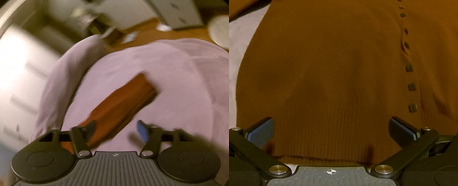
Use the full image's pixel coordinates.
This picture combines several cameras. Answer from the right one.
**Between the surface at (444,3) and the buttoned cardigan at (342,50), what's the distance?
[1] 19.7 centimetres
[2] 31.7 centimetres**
2

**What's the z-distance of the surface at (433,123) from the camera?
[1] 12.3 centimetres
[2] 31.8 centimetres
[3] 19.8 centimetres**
3

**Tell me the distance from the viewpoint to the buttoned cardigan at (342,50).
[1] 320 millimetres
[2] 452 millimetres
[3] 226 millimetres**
3

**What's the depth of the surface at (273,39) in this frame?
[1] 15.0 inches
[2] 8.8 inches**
2

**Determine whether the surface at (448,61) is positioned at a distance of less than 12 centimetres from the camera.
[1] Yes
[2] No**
2

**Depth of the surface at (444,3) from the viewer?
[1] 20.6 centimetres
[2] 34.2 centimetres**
2

